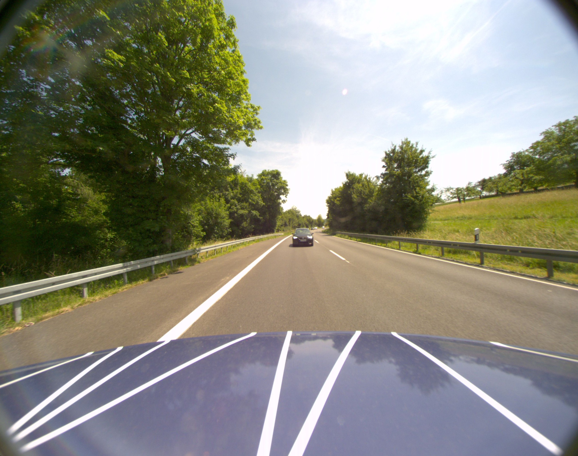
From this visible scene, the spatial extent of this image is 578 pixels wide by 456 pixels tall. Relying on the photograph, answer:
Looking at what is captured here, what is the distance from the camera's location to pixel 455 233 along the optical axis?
49.3ft

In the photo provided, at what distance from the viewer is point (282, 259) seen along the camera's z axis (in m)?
10.9

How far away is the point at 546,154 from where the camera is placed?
35.3m

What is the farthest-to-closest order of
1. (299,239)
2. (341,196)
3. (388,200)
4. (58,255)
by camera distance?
(341,196) > (388,200) > (299,239) > (58,255)

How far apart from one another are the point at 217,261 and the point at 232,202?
75.7 ft

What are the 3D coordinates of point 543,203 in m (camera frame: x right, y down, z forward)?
(23.76, -2.48, 19.07)

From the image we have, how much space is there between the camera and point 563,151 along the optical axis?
3576cm

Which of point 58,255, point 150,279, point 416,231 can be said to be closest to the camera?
point 150,279

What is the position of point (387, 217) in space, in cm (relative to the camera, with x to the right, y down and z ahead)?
(1212, -164, 2537)

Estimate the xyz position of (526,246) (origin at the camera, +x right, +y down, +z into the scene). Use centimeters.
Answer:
(1051, 74, 902)

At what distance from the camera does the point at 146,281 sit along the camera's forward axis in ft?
25.2

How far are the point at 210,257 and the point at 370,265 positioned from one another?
10108 millimetres

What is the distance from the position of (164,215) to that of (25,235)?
6238 millimetres

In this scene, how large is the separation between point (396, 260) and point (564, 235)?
22.9ft

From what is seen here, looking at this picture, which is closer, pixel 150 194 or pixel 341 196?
pixel 150 194

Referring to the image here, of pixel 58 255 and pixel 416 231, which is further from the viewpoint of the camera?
pixel 416 231

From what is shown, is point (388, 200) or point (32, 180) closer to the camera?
point (32, 180)

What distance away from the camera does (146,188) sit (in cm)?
989

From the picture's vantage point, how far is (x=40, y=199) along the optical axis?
1002cm

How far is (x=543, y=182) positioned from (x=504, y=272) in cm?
4906

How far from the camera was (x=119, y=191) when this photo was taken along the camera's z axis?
9023 millimetres

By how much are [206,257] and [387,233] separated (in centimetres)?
1978

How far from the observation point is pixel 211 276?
7721mm
